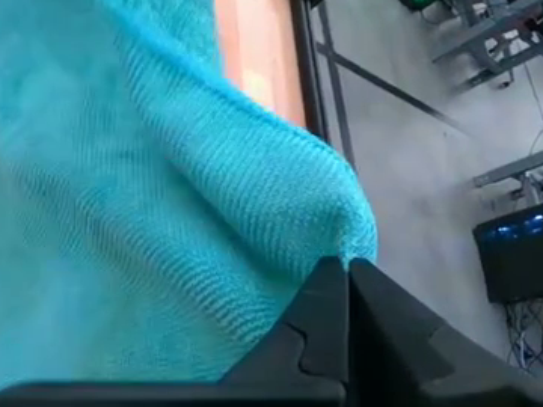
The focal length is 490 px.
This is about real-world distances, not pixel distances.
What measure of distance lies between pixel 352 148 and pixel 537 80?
3.22 metres

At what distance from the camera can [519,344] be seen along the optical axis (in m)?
2.80

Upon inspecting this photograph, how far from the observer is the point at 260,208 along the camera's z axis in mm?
119

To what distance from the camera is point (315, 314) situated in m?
0.08

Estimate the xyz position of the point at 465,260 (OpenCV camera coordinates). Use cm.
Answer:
(109.8, 32.0, 275.1)

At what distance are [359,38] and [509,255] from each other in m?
1.50

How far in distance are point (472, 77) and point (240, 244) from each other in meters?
4.22

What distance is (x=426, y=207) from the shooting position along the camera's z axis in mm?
2654

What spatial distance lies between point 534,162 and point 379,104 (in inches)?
43.63

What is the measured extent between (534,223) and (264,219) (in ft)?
9.78

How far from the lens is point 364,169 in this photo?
234.0cm

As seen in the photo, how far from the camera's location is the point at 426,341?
0.07 m

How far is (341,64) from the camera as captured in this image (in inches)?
100.31

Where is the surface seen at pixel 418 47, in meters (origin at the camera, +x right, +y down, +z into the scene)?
(1.008, -1.068, 3.340)

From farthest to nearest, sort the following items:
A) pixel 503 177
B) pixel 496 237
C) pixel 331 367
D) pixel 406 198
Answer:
pixel 503 177 → pixel 496 237 → pixel 406 198 → pixel 331 367

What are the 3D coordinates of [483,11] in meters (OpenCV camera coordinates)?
(1.524, -1.382, 3.480)

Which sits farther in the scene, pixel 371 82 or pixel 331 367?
pixel 371 82

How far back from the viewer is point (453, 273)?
2601 mm

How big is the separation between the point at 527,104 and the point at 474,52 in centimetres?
127.8

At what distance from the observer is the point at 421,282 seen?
7.717ft

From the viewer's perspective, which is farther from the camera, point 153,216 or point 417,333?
point 153,216

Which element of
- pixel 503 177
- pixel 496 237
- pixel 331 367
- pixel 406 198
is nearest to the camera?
pixel 331 367

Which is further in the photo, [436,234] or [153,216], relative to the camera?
[436,234]
